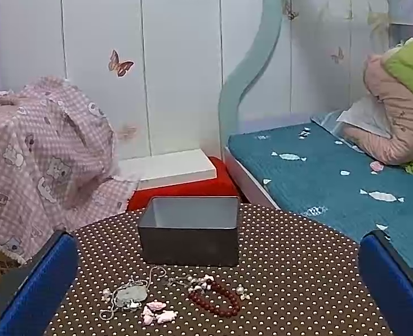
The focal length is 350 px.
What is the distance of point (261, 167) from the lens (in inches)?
59.17

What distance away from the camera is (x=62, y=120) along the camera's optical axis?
1264 mm

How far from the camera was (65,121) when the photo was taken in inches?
50.64

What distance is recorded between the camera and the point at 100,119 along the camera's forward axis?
1432mm

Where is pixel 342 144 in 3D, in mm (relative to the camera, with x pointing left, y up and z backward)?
(-685, 110, -1665)

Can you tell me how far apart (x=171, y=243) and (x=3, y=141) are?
706mm

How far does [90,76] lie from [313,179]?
115.0cm

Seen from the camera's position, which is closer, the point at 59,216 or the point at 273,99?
the point at 59,216

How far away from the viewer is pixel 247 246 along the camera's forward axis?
1.768 feet

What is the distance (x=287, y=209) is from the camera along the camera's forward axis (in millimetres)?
1188

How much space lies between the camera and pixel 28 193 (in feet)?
3.11

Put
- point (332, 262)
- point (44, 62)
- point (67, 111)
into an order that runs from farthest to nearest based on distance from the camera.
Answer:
point (44, 62)
point (67, 111)
point (332, 262)

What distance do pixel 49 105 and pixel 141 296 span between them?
99.3 centimetres

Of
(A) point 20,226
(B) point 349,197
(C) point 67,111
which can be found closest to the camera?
(A) point 20,226

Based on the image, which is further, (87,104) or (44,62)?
(44,62)

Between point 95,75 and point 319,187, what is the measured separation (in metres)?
1.16

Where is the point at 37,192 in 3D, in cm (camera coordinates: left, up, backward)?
(51.4, -8.3, -97.3)

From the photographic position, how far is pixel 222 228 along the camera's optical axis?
0.47 meters

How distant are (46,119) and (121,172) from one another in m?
0.56

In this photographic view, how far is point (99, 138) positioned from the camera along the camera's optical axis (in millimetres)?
1418

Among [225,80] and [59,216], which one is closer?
[59,216]

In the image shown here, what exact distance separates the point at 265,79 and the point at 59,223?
4.219 ft

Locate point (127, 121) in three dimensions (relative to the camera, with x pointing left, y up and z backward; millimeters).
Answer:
(405, 231, -1742)
